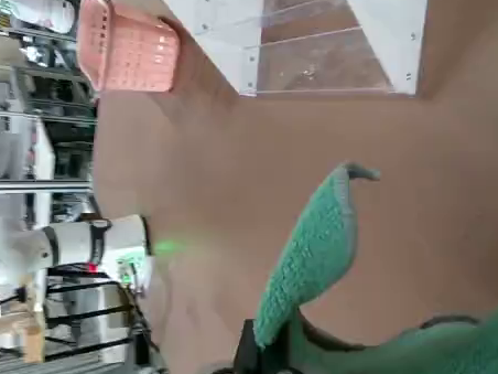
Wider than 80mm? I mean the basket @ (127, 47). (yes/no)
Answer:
yes
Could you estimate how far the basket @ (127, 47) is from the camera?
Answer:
approx. 0.922m
